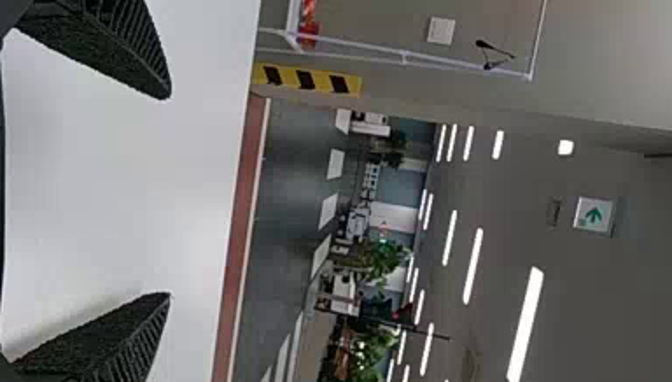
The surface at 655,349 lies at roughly 220.6 centimeters from the camera.
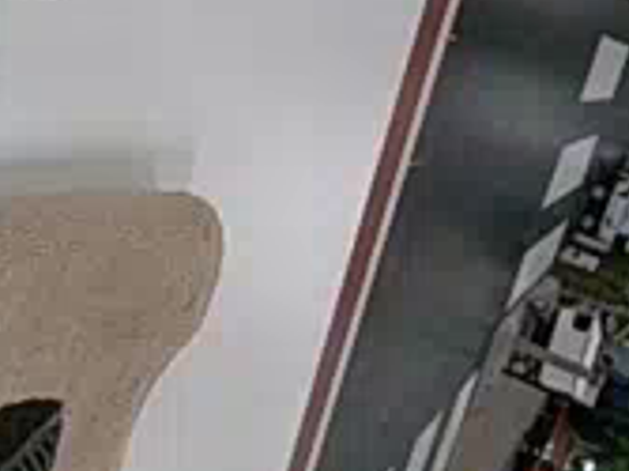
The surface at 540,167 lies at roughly 583.1 centimeters from the camera.
